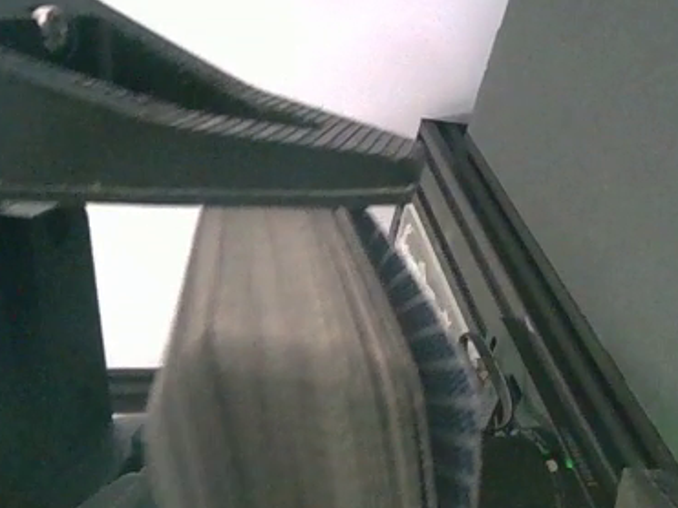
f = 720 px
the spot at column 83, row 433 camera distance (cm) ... 14.9
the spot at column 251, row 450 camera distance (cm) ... 6.1
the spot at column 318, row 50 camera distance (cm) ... 51.3
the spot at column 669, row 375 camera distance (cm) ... 27.9
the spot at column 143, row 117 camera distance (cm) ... 8.7
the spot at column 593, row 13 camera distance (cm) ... 34.5
